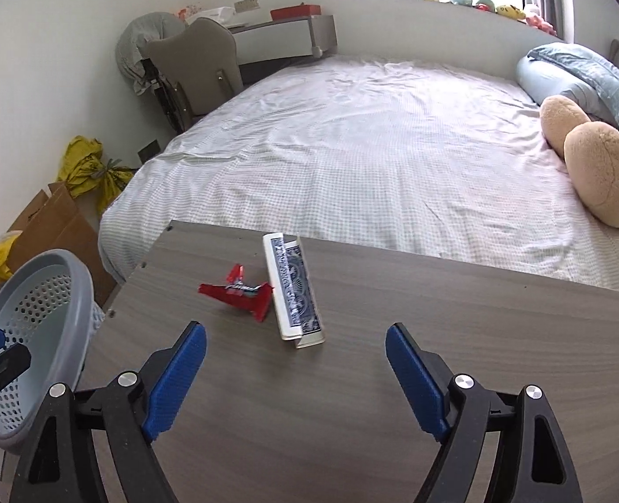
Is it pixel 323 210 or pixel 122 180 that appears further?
pixel 122 180

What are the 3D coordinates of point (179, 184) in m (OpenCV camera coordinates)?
(-0.257, -0.133, 0.482)

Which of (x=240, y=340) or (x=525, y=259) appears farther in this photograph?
(x=525, y=259)

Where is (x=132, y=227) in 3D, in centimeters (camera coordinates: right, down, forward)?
(-32.5, -4.5, 42.0)

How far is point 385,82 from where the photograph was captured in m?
0.798

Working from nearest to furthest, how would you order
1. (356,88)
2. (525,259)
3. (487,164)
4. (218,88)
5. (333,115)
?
(525,259)
(487,164)
(333,115)
(356,88)
(218,88)

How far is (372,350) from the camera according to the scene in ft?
0.488

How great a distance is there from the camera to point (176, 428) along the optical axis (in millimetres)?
125

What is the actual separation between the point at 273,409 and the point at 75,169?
52.55 inches

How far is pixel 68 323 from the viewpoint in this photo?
0.158m

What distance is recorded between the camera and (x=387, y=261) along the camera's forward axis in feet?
0.619

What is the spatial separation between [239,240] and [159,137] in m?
1.628

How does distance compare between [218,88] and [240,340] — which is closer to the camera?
[240,340]

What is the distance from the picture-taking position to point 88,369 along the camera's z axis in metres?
0.152

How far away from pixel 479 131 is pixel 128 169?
140.0 cm

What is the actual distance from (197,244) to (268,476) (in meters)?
0.192

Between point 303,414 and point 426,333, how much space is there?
3.40 inches

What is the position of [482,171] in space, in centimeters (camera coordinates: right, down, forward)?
(31.5, -14.4, 40.3)

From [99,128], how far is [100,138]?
54mm

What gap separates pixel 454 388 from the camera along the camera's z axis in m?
0.068

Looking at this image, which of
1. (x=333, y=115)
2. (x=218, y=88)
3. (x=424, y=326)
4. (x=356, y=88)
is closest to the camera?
(x=424, y=326)

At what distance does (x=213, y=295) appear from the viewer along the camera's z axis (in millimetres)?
159

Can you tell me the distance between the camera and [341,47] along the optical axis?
1.231m
